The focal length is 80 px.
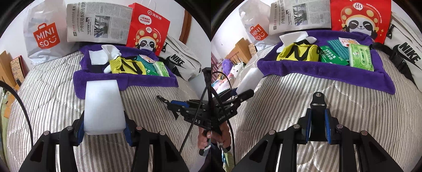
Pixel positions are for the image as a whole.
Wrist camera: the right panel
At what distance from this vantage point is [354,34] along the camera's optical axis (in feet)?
0.740

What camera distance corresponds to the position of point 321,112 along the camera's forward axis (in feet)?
0.387

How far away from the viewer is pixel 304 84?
176 millimetres

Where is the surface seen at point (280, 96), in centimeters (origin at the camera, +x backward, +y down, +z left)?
(-16.9, 1.4, 8.5)

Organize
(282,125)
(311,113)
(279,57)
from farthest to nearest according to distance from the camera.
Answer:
(279,57) > (282,125) > (311,113)

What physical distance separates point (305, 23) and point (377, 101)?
36.4cm

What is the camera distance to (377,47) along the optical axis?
22.2 cm

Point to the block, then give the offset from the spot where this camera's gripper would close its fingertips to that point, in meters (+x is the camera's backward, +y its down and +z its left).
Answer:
[249,78], offset (-0.003, -0.063, 0.155)

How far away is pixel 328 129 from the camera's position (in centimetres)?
7.5

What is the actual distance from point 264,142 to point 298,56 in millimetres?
181

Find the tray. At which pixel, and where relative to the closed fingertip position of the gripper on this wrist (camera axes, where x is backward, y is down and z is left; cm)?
[329, 74], offset (-3.3, -6.8, -2.3)

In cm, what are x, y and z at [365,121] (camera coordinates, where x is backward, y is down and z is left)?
(-12.0, 5.6, -8.5)

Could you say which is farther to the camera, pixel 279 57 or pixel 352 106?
pixel 279 57

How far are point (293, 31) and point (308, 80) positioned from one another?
272 millimetres

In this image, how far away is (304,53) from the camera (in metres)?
0.183

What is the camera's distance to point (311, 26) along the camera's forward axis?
258 millimetres

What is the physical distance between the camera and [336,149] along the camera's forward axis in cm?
10.3

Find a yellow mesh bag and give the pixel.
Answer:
(298, 53)

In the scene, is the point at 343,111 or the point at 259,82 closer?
the point at 343,111

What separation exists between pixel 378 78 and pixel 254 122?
29.2 cm
